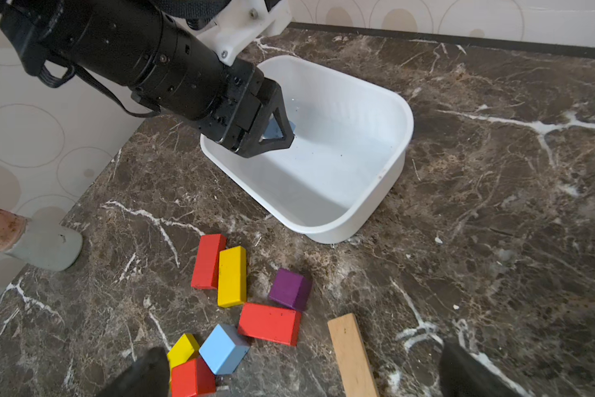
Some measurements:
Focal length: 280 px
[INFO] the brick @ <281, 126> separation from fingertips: 0.224 meters
